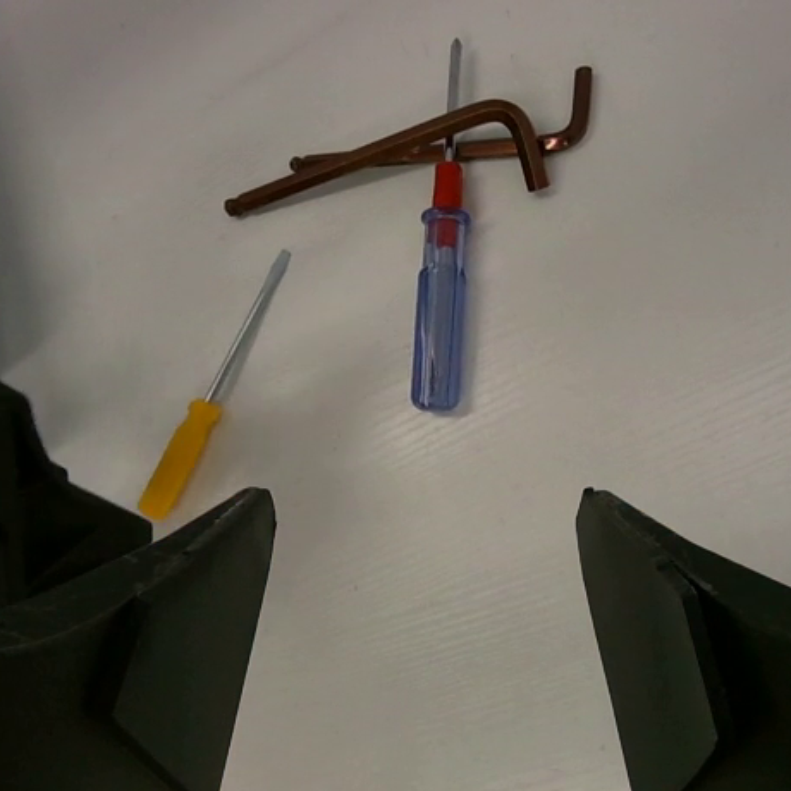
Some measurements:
> If the robot clears objects from left to right in the image, which does it pick first, the blue screwdriver near [441, 327] or the yellow screwdriver near [179, 461]?
The yellow screwdriver
> Suppose the image is a map with north at the bottom. Is the blue screwdriver near [441, 327] north of the yellow screwdriver near [179, 461]?
No
> If the camera had to face the yellow screwdriver near [179, 461] squarely, which way would it rotate, right or left?
Left
